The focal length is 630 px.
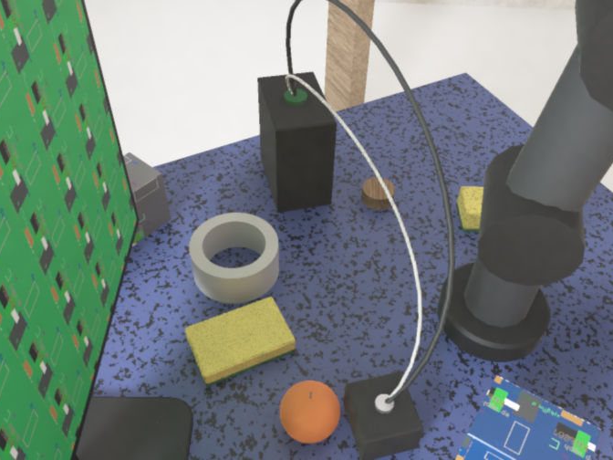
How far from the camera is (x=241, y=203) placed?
0.876 metres

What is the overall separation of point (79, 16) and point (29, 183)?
16.9 cm

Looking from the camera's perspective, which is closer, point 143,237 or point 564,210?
point 564,210

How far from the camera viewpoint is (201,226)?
0.777m

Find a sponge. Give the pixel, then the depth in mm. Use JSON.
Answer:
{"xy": [239, 340], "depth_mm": 694}

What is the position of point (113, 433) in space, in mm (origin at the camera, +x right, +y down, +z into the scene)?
(-192, 202, 634)

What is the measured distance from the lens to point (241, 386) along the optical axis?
0.682 meters

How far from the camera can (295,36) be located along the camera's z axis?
8.909 feet

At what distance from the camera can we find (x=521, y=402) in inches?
19.50

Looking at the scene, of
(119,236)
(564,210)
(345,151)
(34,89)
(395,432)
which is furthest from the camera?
(345,151)

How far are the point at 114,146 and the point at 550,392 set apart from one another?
1.748 ft

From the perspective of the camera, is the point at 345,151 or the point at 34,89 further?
the point at 345,151

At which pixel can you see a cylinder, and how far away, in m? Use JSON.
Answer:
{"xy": [377, 193], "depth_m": 0.864}

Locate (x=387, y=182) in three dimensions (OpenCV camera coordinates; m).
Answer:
(0.114, -0.066, 0.880)

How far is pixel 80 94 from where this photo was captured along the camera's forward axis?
0.534 m

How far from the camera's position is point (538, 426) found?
48.2cm

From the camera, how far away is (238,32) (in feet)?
8.947

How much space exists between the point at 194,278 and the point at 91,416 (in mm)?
200

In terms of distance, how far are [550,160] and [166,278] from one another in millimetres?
474
